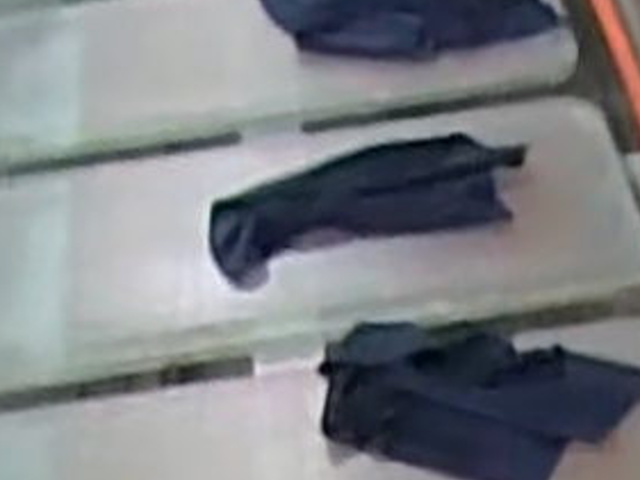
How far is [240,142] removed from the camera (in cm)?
111.3

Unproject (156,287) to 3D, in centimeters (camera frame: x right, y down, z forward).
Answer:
(-8.9, 2.6, 101.0)

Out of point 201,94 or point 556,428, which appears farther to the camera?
point 201,94

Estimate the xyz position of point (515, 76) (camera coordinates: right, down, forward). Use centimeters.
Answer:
(12.0, -10.0, 111.9)

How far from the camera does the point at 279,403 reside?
3.068ft

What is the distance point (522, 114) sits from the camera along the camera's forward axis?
1092 millimetres

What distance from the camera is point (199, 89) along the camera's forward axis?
3.827 feet

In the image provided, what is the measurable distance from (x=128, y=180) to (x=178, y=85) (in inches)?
3.95

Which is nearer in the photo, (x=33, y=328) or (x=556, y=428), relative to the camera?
(x=556, y=428)

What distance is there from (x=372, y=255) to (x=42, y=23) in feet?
1.166

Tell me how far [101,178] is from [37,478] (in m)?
0.246

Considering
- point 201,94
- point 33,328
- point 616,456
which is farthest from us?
point 201,94

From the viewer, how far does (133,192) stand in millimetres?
1086

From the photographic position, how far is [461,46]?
1157mm

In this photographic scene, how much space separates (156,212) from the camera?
1068 mm

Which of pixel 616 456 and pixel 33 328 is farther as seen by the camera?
pixel 33 328

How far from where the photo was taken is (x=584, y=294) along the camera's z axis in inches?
37.73

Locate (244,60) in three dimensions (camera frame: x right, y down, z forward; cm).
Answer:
(-4.7, -11.4, 117.1)

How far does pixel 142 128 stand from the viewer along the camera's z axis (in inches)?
45.84

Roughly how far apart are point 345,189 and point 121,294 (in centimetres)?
14.1

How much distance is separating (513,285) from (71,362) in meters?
0.237

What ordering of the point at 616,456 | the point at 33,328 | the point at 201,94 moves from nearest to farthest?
the point at 616,456
the point at 33,328
the point at 201,94

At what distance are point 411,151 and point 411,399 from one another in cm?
22.3
